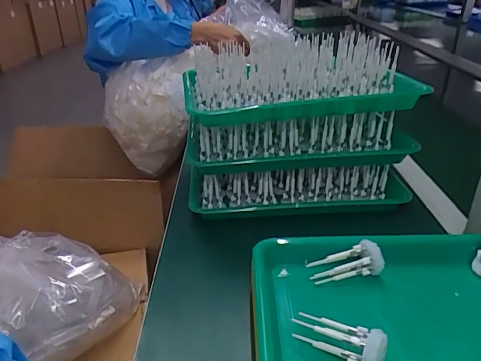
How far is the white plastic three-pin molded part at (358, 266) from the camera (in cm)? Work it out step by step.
Edge pixels: (309, 279), (384, 261)
Physical size: about 8.4 cm
Size in the image = sqrt((384 - 309)^2 + (279 - 261)^2) = 77 px
Focal length: about 400 px
Depth = focal length * physical size / size in the image = 400 * 8.4 / 77 = 43.6 cm
